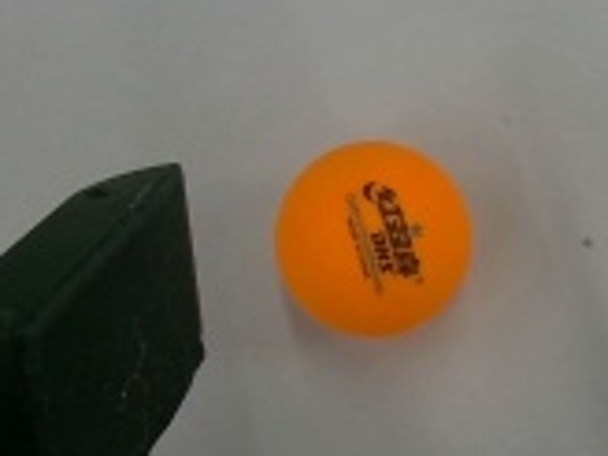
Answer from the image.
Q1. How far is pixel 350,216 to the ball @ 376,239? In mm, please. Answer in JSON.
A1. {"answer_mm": 6}

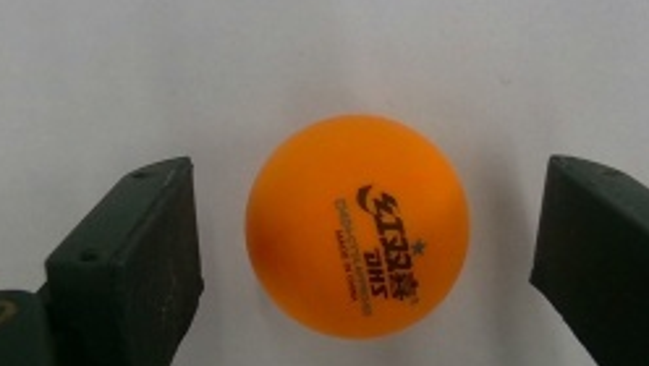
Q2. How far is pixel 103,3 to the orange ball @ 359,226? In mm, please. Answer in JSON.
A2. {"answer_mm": 84}

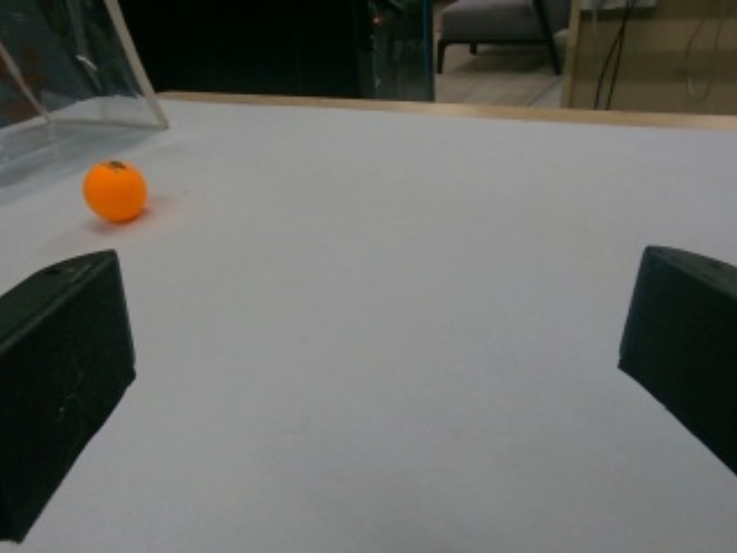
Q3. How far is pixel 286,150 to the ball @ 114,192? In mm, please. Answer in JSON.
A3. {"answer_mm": 149}

